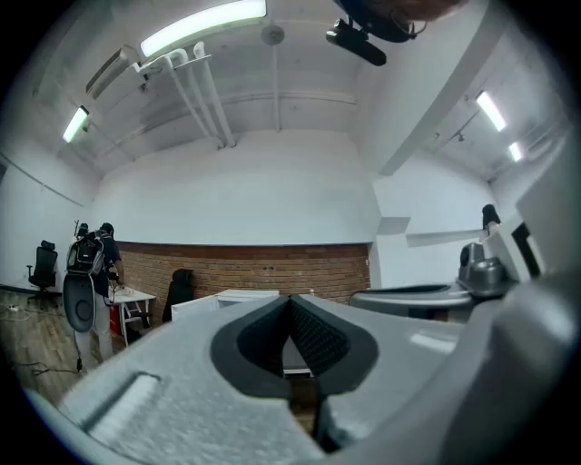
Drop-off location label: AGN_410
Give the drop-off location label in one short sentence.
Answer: The drop-off location label is AGN_410.
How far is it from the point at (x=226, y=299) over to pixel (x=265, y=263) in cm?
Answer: 59 centimeters.
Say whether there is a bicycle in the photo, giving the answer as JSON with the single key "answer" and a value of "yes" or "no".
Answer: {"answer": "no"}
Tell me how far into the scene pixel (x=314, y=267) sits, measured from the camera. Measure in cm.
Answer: 138 centimeters.
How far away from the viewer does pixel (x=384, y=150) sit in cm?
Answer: 114 centimeters.
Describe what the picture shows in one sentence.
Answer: A fisheye view past a grey and black gripper shows a room with white walls, a strip of brick, ceiling lights, desks and chairs, and a person standing on the left wearing gear on their back.
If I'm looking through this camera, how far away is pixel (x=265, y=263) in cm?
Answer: 139 centimeters.
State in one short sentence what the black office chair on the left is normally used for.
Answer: It is normally used for sitting on, such as when working at a desk.
